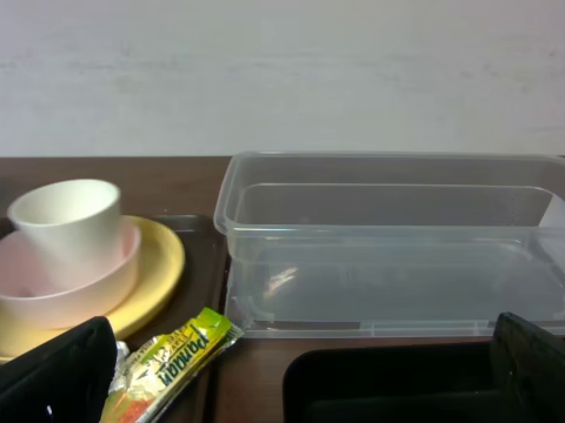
### Tell me which of the surface at (423, 202) and the surface at (363, 120) is more distant from the lens.
the surface at (363, 120)

### Is the surface at (62, 350) less than 3 cm away from where the picture was taken? True or false?
false

### How far would I have to move to get from the surface at (353, 64) to the surface at (363, 120) in a straight line?
8.6 cm

